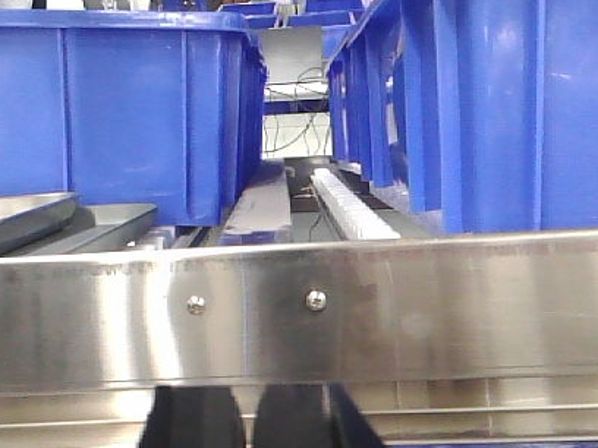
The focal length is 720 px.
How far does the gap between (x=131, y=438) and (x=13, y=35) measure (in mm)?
373

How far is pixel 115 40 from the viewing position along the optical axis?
57.0cm

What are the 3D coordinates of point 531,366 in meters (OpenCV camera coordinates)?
(0.102, 0.063, 0.329)

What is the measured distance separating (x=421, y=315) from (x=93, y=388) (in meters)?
0.153

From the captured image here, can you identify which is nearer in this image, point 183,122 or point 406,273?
point 406,273

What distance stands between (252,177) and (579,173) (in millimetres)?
440

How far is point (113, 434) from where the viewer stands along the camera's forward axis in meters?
0.334

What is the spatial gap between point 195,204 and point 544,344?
1.111ft

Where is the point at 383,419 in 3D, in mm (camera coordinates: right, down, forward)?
(38, 90, 334)

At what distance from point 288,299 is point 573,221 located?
0.147 meters

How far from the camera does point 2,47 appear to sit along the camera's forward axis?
0.565 metres

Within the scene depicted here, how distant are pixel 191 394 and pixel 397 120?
449 mm

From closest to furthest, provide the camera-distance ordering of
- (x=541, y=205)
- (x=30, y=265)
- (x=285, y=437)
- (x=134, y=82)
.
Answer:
(x=285, y=437) < (x=30, y=265) < (x=541, y=205) < (x=134, y=82)

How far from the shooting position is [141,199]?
594mm

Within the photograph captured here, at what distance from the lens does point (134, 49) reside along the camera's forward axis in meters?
0.572

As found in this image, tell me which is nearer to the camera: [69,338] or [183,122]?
[69,338]

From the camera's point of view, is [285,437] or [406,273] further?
[406,273]

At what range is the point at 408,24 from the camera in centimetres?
43.6

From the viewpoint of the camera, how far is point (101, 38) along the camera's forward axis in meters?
0.569

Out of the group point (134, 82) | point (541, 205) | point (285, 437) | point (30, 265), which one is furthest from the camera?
point (134, 82)

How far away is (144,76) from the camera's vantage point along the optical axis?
57.7cm

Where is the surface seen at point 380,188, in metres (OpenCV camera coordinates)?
(0.068, -0.030, 0.619)

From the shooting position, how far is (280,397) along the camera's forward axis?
0.107 metres
